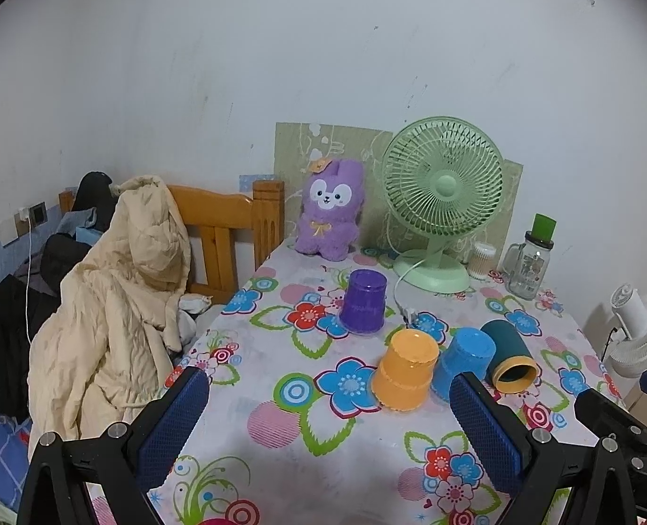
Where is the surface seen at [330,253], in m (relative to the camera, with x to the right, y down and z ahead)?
(0.016, -0.019, 0.628)

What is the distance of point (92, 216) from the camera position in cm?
70.1

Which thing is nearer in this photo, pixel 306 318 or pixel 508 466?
pixel 508 466

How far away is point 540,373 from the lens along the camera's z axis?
33.2cm

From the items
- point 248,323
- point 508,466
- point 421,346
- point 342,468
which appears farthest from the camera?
point 248,323

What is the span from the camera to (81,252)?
2.012 ft

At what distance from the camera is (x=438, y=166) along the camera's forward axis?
0.418 meters

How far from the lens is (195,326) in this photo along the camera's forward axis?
0.660 meters

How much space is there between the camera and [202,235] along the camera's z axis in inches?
29.64

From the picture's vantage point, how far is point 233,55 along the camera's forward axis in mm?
567

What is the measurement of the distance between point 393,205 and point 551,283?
57.7cm

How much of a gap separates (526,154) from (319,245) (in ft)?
1.821

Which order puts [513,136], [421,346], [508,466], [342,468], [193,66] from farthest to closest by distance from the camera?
1. [193,66]
2. [513,136]
3. [421,346]
4. [342,468]
5. [508,466]

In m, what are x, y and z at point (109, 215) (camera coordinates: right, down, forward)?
(-0.643, -0.157, 0.689)

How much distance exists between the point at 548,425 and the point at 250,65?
0.899 metres

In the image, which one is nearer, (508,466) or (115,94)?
(508,466)

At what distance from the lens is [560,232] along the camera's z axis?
23.09 inches

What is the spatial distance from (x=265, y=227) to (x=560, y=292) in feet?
2.821

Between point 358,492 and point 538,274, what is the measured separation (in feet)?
1.855

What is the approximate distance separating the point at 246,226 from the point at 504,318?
61.9 centimetres

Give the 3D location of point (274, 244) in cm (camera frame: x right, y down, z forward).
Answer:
(-12.1, -4.5, 71.2)

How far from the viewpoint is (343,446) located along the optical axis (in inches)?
9.72

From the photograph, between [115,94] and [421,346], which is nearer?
[421,346]
